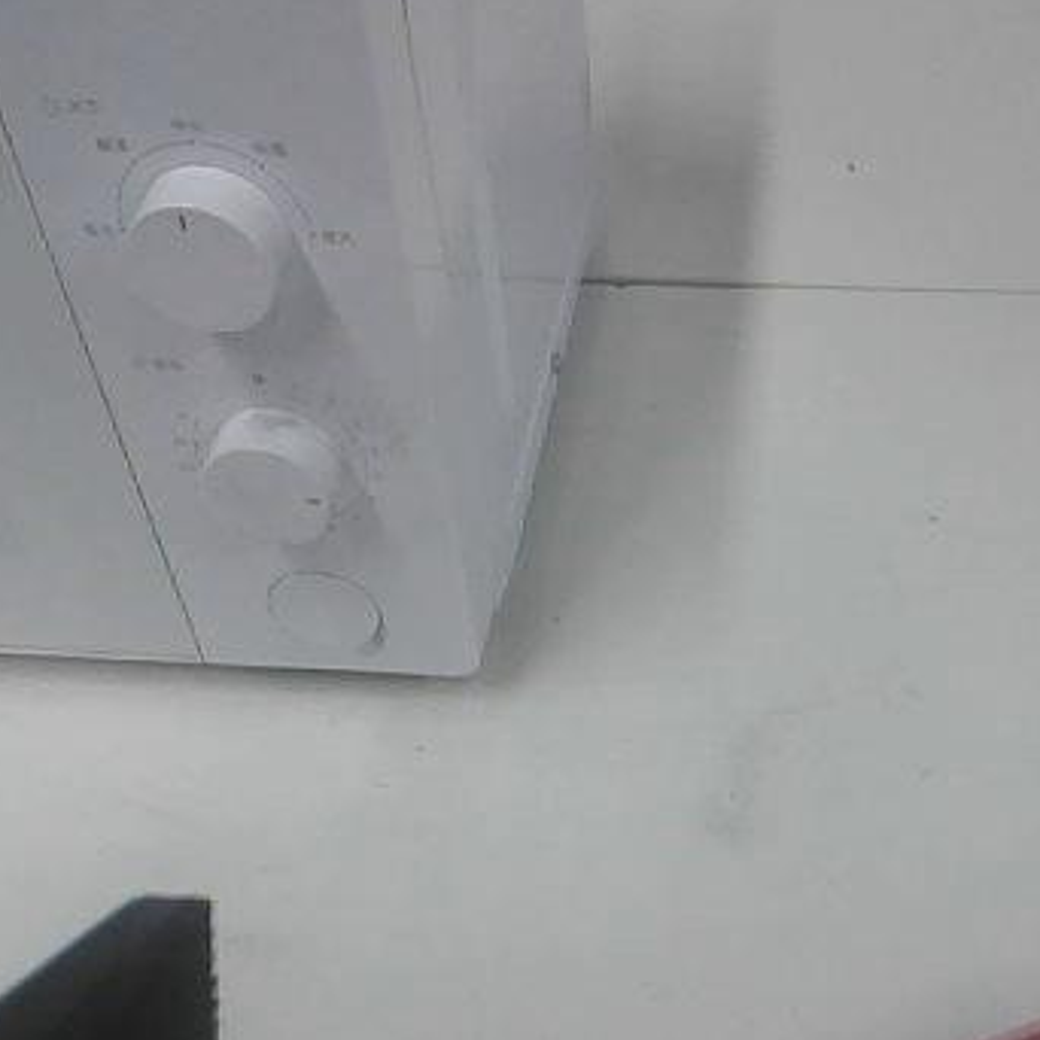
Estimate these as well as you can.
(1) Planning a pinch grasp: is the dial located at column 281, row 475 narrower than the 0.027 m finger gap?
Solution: no
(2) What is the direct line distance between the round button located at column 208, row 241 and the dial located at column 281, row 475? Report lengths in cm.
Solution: approximately 7.3 cm
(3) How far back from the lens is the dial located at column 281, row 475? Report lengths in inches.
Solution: approximately 16.3 in
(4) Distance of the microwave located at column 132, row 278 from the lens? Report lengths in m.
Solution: approximately 0.373 m
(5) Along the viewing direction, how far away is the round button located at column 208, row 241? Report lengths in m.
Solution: approximately 0.362 m
